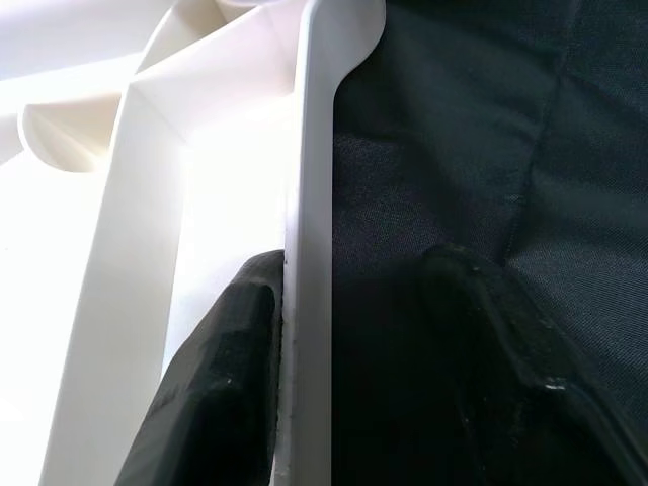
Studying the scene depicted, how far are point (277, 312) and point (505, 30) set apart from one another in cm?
11.7

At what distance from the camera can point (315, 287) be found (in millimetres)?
85

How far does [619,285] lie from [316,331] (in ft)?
0.221

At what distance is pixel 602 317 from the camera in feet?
0.289

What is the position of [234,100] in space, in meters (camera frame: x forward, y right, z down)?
(0.143, -0.032, -0.049)

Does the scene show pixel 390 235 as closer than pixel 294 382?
No

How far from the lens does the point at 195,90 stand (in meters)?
0.138

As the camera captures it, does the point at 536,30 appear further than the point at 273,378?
Yes

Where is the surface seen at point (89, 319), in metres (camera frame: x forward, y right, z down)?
(0.105, -0.061, 0.020)

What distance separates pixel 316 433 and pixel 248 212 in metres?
0.073

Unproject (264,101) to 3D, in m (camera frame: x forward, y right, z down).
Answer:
(0.143, -0.022, -0.049)

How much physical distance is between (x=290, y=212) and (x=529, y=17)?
108 millimetres

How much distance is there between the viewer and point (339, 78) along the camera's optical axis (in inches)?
4.59

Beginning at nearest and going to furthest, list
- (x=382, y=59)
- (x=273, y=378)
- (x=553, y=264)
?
(x=273, y=378) → (x=553, y=264) → (x=382, y=59)

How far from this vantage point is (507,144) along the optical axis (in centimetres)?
11.4

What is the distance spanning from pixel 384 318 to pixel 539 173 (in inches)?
2.20

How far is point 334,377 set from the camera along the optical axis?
99 millimetres

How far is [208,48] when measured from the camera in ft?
0.406

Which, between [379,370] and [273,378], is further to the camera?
[379,370]

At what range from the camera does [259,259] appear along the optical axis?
84 millimetres

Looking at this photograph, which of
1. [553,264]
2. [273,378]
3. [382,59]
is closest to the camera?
[273,378]

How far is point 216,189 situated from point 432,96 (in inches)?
3.03

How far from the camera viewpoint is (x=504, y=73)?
0.125 metres
